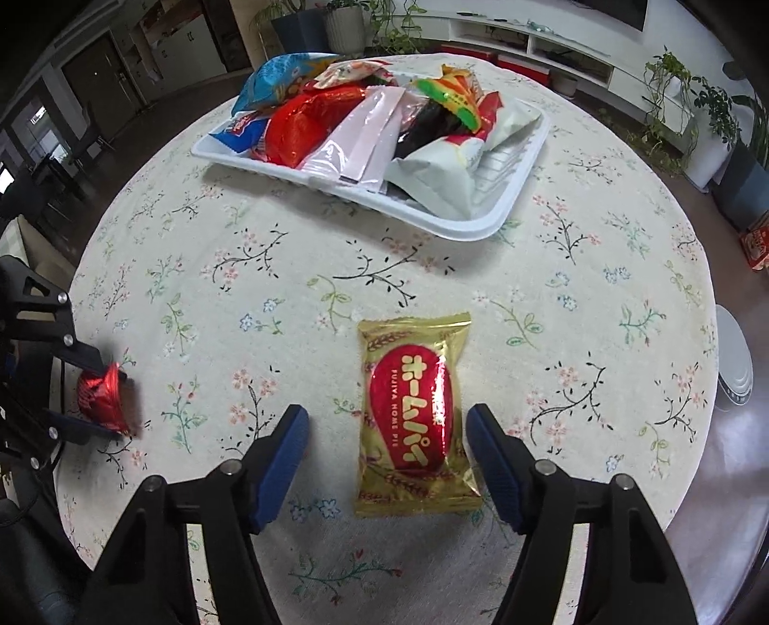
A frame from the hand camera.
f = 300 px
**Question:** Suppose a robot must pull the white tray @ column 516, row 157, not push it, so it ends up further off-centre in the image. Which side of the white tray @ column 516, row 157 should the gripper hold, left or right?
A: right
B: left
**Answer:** A

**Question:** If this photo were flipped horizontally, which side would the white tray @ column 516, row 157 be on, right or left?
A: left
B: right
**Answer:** A

